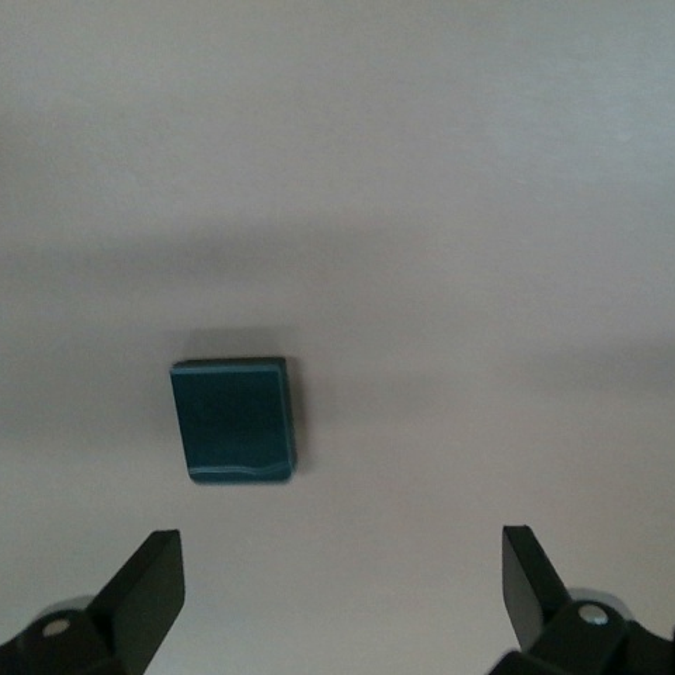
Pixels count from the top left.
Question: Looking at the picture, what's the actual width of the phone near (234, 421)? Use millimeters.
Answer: Close to 73 millimeters.

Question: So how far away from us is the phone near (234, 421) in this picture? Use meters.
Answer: That's 0.341 meters.

